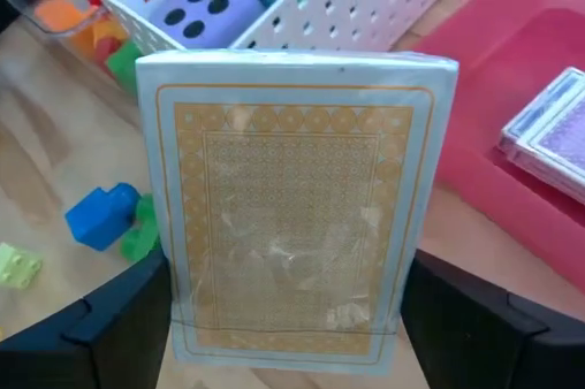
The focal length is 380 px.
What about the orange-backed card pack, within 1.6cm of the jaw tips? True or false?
false

